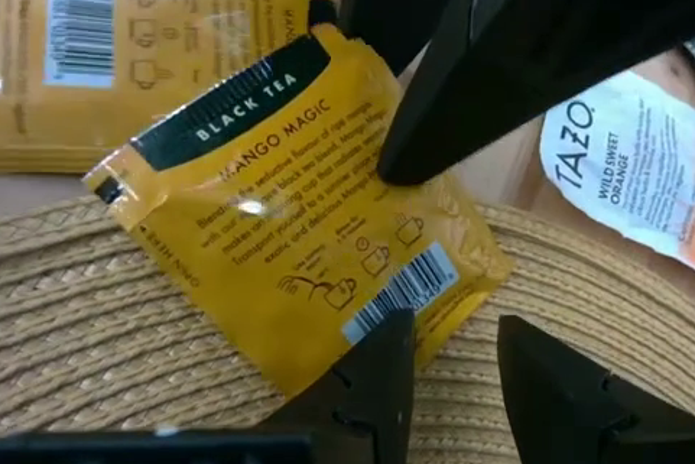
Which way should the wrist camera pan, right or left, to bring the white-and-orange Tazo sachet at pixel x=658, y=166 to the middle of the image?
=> right
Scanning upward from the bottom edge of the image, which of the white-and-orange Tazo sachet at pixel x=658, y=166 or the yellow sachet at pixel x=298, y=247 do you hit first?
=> the yellow sachet
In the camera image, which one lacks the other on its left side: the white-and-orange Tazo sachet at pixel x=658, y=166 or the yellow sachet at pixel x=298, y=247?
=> the yellow sachet
